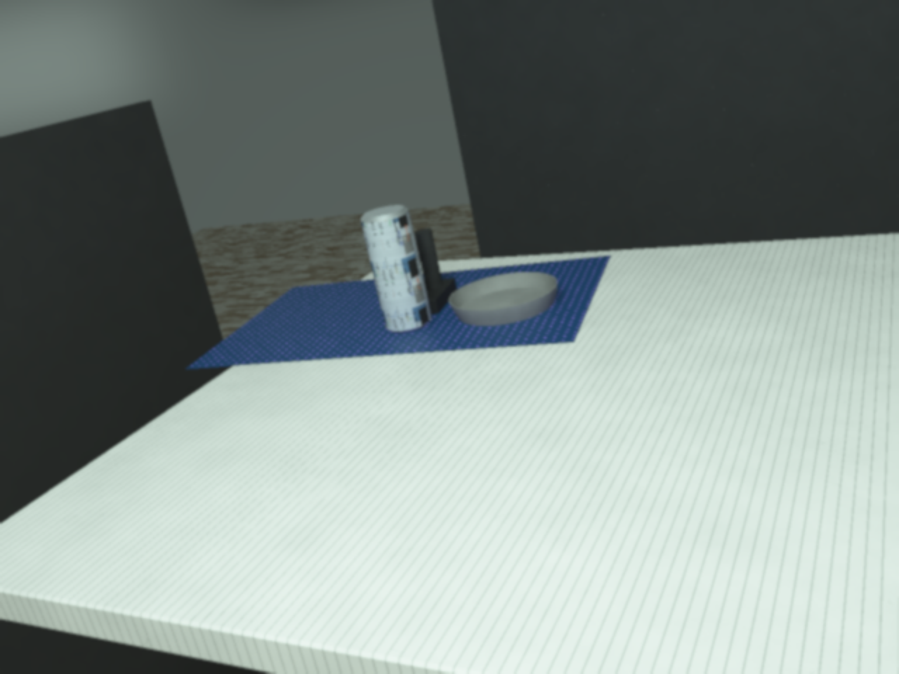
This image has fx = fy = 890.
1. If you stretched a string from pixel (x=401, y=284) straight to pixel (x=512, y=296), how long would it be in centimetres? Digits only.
14
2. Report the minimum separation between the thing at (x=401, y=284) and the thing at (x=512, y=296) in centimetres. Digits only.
2
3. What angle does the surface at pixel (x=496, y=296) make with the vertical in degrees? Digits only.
88
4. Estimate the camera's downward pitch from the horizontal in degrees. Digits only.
20
